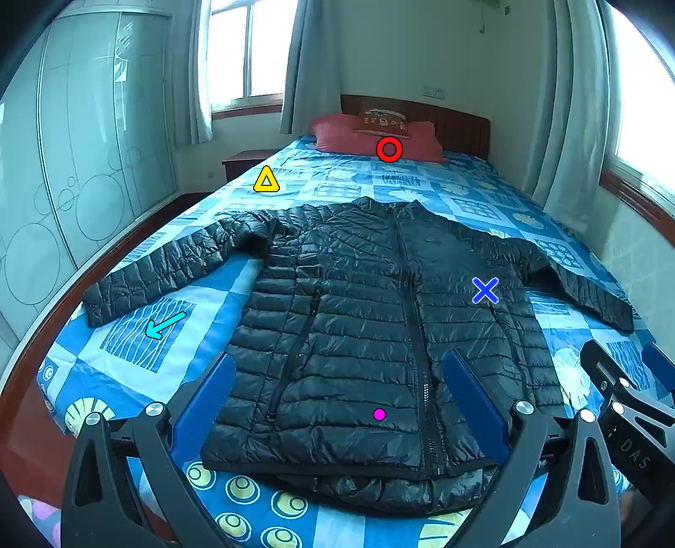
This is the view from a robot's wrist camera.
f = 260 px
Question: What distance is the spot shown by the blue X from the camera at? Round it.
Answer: It's 0.42 meters away.

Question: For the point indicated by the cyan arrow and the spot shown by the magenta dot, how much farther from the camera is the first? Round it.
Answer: The point indicated by the cyan arrow is 0.09 meters farther back.

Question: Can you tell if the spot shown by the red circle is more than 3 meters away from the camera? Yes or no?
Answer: No

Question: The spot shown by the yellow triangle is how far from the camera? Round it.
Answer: Its depth is about 0.93 meters.

